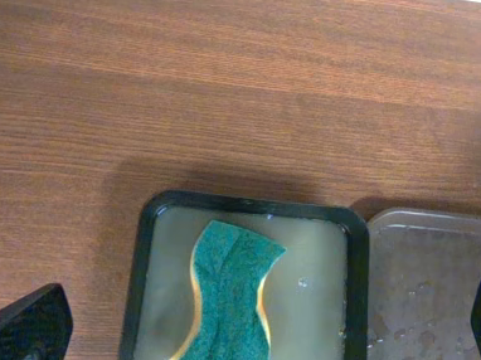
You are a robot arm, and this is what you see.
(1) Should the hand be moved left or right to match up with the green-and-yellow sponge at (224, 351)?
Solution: left
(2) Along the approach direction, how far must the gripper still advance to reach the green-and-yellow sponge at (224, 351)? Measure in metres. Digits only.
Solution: 0.139
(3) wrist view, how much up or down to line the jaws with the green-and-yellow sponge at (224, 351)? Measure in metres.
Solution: down 0.191
